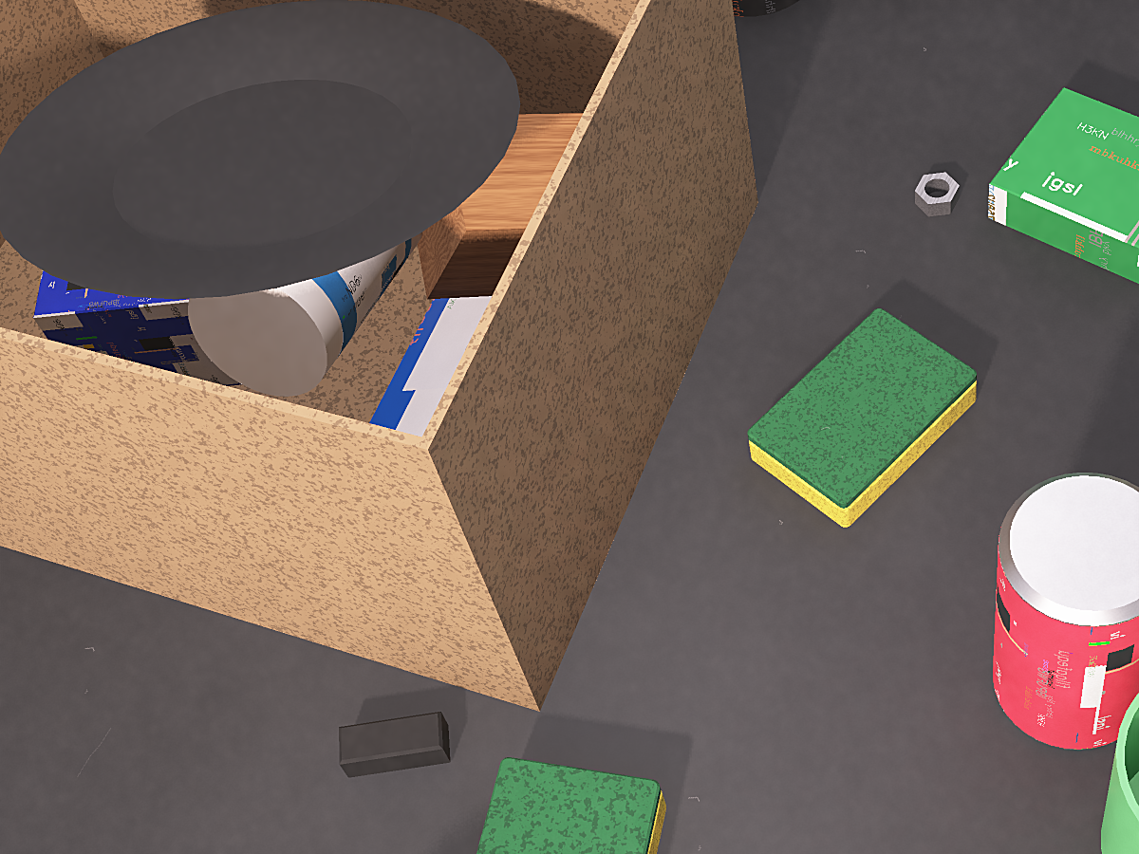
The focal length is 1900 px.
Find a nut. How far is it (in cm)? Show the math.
Pixel: (937, 185)
Opposite edges: (915, 194), (959, 194)
Apparent span = 959 - 915 = 44 px
True span ≈ 2.2 cm
Distance = focal length * true span / apparent span = 1900 * 2.2 / 44 = 95.0 cm
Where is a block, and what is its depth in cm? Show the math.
Pixel: (394, 744)
Opposite edges: (339, 752), (448, 736)
Apparent span = sqrt((448 - 339)^2 + (752 - 736)^2) = 110 px
True span ≈ 4.9 cm
Distance = focal length * true span / apparent span = 1900 * 4.9 / 110 = 84.6 cm
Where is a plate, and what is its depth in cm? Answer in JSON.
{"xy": [255, 149], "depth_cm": 83.6}
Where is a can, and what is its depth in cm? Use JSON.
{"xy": [1069, 609], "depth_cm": 69.9}
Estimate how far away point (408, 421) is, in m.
0.88
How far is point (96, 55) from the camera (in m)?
1.09
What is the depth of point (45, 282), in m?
0.93
